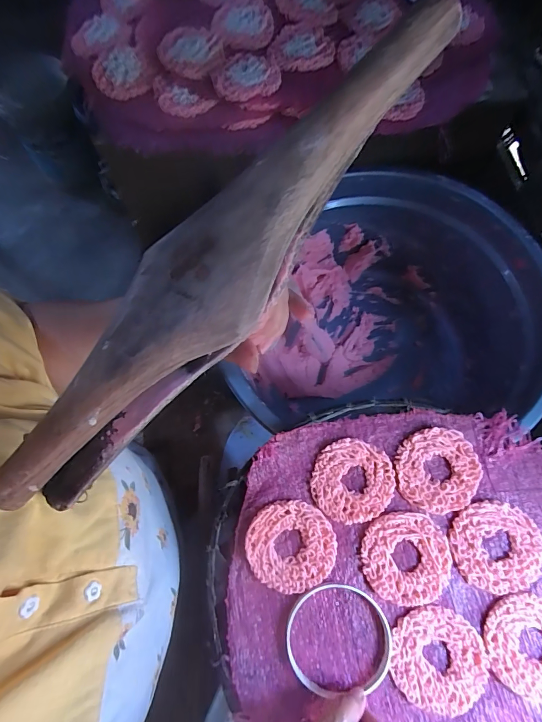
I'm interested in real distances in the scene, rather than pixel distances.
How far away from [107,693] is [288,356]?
0.452 metres

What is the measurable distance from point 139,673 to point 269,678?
0.114 metres

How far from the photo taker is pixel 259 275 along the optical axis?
0.181 meters

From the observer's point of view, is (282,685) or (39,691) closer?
(39,691)

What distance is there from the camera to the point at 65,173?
1574 millimetres

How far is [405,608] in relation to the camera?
314 millimetres

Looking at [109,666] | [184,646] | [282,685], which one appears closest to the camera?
[109,666]

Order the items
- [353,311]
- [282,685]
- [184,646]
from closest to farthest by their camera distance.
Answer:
1. [282,685]
2. [184,646]
3. [353,311]

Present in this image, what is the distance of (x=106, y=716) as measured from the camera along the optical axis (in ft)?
0.686

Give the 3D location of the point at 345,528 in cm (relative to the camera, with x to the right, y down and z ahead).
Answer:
(7.1, 16.2, 34.1)

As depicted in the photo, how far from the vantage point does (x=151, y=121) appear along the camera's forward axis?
46.7 cm

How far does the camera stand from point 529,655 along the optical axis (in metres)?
0.300

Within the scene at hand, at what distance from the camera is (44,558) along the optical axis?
217 millimetres

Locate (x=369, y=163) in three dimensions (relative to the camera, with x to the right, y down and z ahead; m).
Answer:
(0.127, -0.252, 0.514)

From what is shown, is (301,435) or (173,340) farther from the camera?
(301,435)

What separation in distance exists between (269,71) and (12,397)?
450 millimetres

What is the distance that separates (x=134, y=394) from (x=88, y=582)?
5.69 inches

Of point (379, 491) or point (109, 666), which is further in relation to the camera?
point (379, 491)

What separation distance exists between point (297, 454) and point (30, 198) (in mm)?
1820

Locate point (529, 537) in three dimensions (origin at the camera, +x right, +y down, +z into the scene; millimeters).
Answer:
(239, 166, 334)

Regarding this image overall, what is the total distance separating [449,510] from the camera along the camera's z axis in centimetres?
34.3

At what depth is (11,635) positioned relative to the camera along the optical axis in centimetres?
18.9

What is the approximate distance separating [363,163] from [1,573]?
0.557 meters
